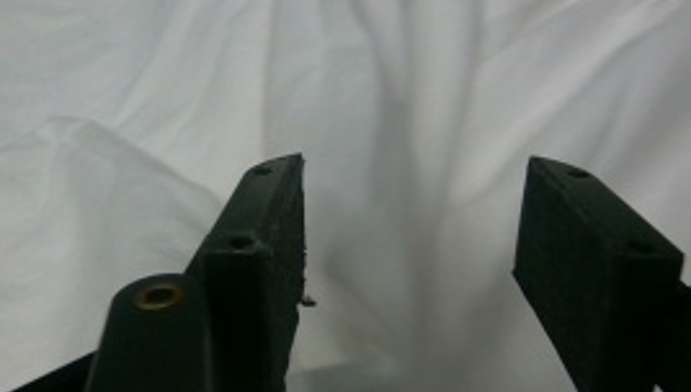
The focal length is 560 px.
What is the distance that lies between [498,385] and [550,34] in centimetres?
16.0

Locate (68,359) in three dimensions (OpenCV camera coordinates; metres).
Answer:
(-0.087, 0.052, 0.180)

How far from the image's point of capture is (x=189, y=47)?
10.11 inches

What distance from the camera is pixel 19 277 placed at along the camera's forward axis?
0.20 metres

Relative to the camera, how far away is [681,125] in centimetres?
21.9

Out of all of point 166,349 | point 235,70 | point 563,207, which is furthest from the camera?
point 235,70

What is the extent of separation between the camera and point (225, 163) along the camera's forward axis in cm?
21.6

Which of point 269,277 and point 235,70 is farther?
point 235,70

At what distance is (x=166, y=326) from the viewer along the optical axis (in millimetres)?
65

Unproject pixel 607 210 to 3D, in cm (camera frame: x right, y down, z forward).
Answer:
(3.9, 0.2, 8.2)

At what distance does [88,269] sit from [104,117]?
7.2 cm

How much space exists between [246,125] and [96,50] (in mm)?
92

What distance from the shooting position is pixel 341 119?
0.741 ft

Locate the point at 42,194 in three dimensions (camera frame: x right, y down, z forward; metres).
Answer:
(-0.116, -0.001, 0.216)

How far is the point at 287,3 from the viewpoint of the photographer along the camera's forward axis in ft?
0.88

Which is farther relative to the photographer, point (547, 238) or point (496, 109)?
point (496, 109)

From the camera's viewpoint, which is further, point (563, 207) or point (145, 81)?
point (145, 81)

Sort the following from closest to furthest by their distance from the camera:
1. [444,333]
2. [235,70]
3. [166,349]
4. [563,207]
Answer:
1. [166,349]
2. [563,207]
3. [444,333]
4. [235,70]

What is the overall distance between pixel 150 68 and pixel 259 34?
0.05 metres

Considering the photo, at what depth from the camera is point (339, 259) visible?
193mm

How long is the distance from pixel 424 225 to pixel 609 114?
9.4cm

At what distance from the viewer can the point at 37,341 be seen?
0.603 feet
